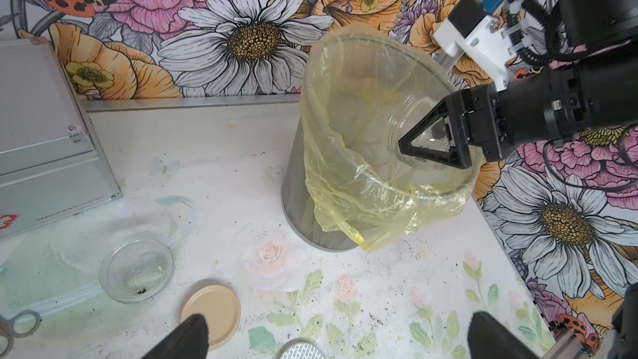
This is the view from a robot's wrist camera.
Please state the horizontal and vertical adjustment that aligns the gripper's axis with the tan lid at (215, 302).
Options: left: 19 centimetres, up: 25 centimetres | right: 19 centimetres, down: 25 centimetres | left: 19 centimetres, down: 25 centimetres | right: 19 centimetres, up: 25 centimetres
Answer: left: 19 centimetres, down: 25 centimetres
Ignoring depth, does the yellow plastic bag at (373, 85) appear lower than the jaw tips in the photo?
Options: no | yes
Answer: no
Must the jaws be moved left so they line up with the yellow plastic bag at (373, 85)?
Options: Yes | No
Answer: No
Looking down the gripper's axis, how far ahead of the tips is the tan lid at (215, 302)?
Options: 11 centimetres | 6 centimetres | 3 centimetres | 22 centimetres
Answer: 22 centimetres
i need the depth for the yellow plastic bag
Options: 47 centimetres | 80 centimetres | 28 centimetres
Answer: 47 centimetres
